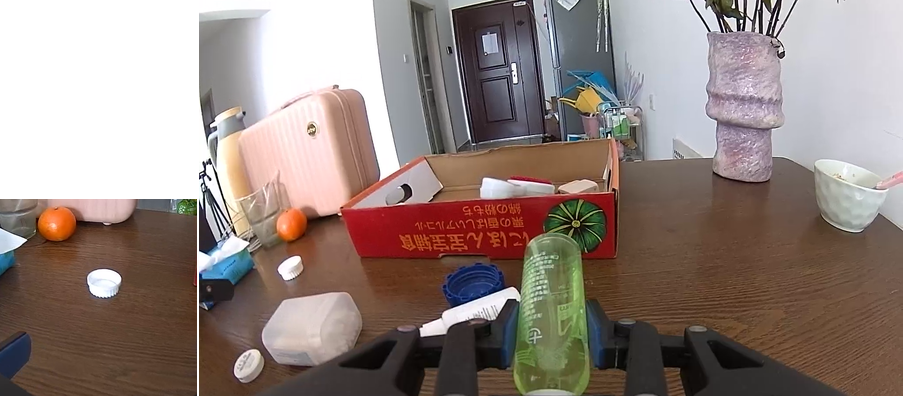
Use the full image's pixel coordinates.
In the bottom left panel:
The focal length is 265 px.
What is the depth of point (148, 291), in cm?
32.8
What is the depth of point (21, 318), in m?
0.277
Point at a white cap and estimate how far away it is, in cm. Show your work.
Position in the image: (104, 282)
Edge pixels: (87, 283), (120, 283)
Size in the image = 120 - 87 = 33 px
Actual size ~ 4.0 cm
Distance from the camera = focal length * actual size / size in the image = 265 * 4.0 / 33 = 32.1 cm
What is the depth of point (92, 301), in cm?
30.8
